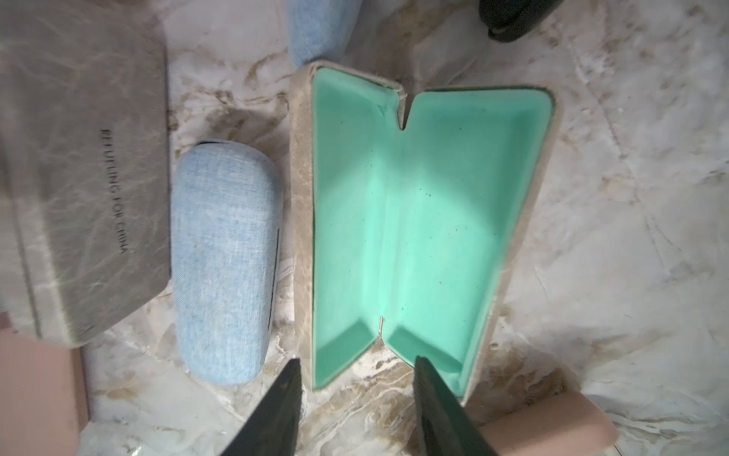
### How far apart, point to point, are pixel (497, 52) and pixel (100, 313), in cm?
25.8 centimeters

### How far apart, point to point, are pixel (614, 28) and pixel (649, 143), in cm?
6.5 centimeters

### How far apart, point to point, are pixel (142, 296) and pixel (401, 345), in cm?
17.3 centimeters

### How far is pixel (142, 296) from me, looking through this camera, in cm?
16.9 centimeters

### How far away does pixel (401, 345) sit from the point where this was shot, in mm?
166 millimeters

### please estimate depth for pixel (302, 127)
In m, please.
0.100 meters

